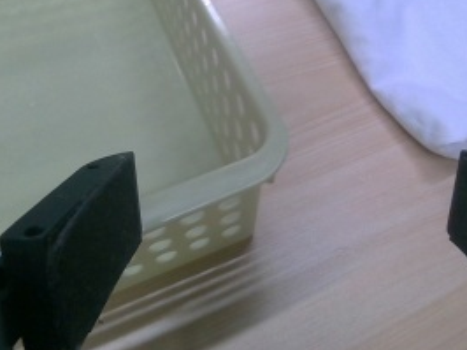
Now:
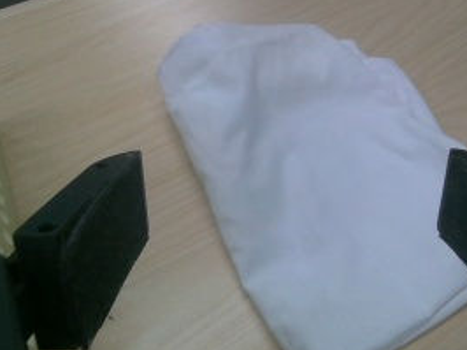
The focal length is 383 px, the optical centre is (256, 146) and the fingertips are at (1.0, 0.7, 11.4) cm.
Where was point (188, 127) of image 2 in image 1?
out of view
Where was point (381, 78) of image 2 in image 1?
out of view
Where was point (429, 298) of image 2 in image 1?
out of view
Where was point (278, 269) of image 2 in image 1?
[404, 78]
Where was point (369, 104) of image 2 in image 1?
out of view
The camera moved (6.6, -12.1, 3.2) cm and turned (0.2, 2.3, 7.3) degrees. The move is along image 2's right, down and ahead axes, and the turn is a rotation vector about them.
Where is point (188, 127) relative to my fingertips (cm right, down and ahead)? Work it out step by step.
Match in image 1: out of view, so can't triangulate
Estimated depth ≈ 25.5 cm
Right of the camera = (x - centre x) · depth / focal length = (188 - 256) · 25.5 / 383 = -4.5 cm
Down from the camera = (y - centre y) · depth / focal length = (127 - 146) · 25.5 / 383 = -1.3 cm
Offset = (right, down, depth) - fingertips = (-4.5, -1.3, 25.5) - (1.0, 0.7, 11.4) = (-5.5, -2.0, 14.1) cm
Would the fingertips close on that exact spot? no
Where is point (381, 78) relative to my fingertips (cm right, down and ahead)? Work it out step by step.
Match in image 1: out of view, so can't triangulate
Estimated depth ≈ 29.5 cm
Right of the camera = (x - centre x) · depth / focal length = (381 - 256) · 29.5 / 383 = 9.6 cm
Down from the camera = (y - centre y) · depth / focal length = (78 - 146) · 29.5 / 383 = -5.2 cm
Offset = (right, down, depth) - fingertips = (9.6, -5.2, 29.5) - (1.0, 0.7, 11.4) = (8.6, -5.9, 18.1) cm
Would the fingertips close on that exact spot? no
